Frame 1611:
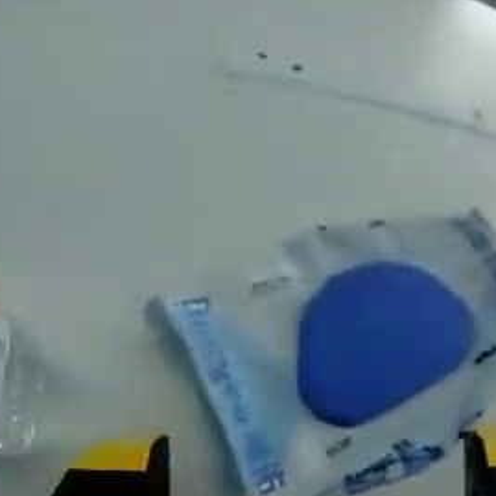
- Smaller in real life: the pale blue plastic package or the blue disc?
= blue disc
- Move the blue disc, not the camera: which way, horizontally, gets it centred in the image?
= left
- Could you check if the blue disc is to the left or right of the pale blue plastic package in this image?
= right
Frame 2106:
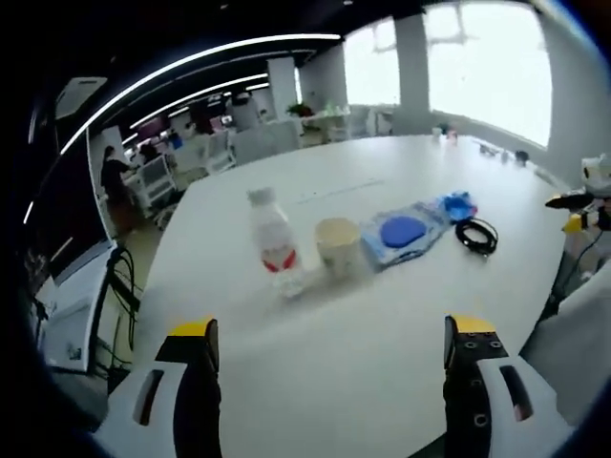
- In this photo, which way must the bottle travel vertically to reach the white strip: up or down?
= up
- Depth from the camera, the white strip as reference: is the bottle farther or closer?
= closer
